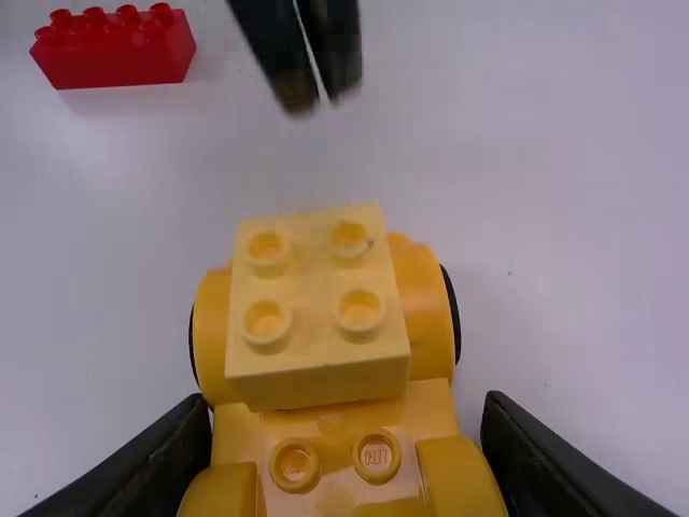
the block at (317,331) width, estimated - 32 millimetres
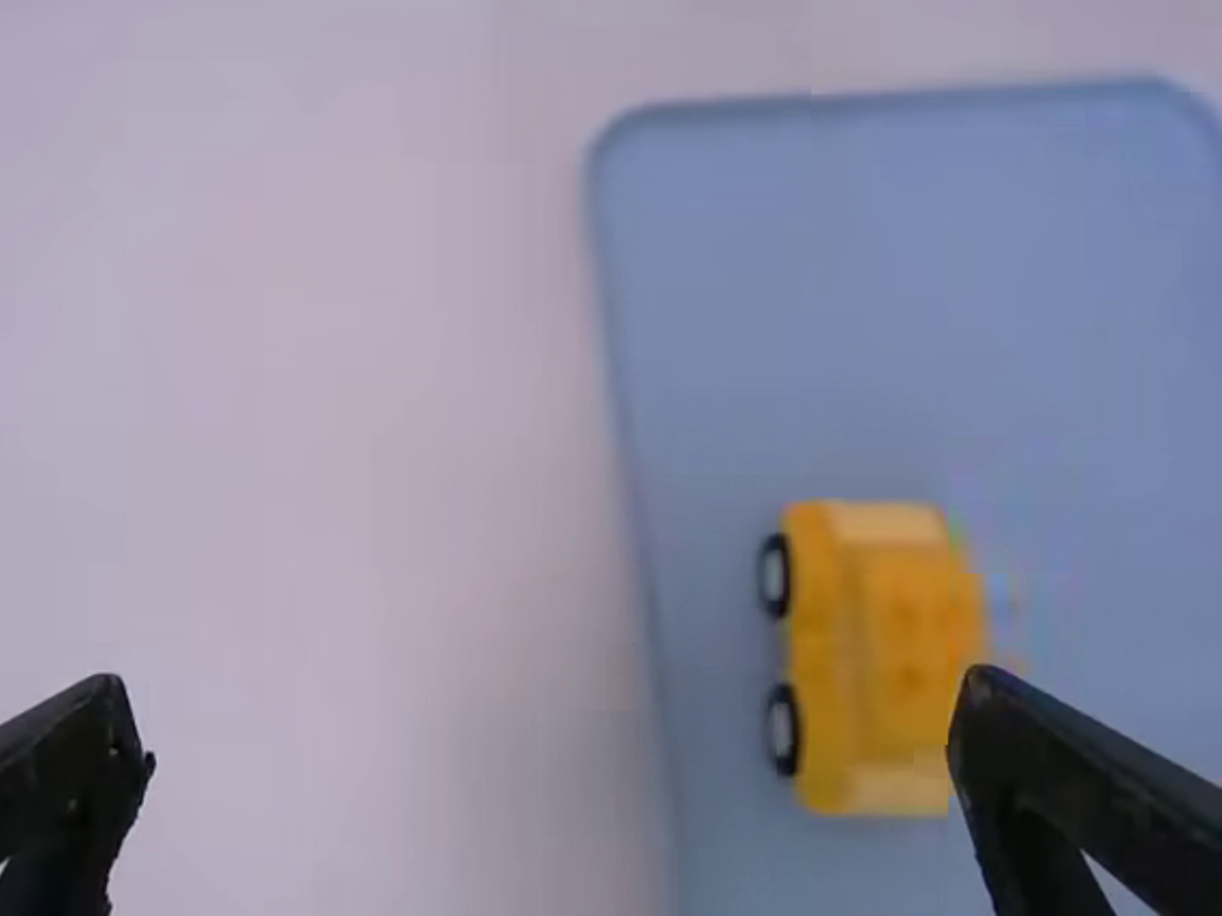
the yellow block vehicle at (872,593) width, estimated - 58 millimetres
